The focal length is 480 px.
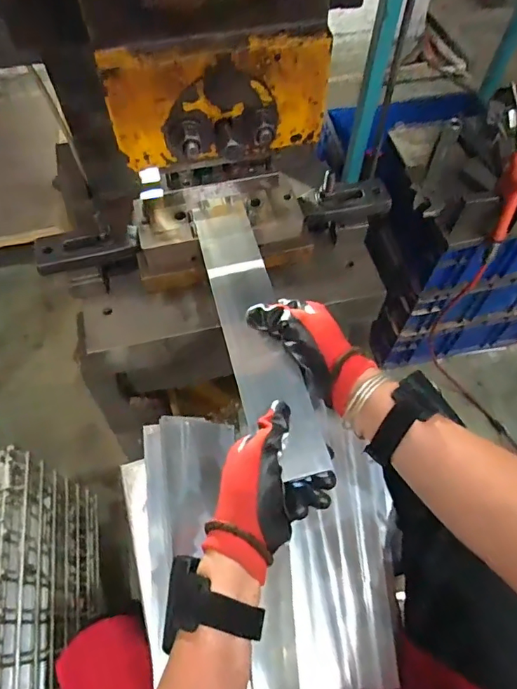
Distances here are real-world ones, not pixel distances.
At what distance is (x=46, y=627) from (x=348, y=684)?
469 mm

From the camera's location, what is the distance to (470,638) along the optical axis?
47.2cm

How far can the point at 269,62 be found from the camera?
0.35m

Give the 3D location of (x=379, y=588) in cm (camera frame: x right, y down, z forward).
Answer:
(13.8, 27.8, 55.1)

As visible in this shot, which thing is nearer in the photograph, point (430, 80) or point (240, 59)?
point (240, 59)

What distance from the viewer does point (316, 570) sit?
1.799ft

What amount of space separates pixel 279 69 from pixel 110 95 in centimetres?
12.6

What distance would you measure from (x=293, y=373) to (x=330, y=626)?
28.5cm

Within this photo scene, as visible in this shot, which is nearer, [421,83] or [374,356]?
[374,356]

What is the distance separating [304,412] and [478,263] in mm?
647

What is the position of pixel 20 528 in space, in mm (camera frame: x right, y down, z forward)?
(-340, 263, 694)

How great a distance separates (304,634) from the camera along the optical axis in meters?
0.53

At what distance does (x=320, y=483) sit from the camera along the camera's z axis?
41.1cm

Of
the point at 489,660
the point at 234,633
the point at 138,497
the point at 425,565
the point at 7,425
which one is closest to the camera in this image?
the point at 234,633

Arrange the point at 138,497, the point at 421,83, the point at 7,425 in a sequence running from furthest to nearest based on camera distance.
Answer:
1. the point at 421,83
2. the point at 7,425
3. the point at 138,497

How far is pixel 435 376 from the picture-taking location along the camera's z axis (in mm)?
1249

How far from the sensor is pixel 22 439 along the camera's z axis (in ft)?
3.98

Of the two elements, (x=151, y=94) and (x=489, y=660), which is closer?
(x=151, y=94)

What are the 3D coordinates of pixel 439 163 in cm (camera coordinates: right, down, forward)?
(34.8, -34.8, 93.3)

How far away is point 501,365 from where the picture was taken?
1.28m

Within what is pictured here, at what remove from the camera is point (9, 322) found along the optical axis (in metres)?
1.29

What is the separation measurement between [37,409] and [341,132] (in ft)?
3.58

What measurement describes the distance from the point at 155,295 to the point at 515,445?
1.04 m
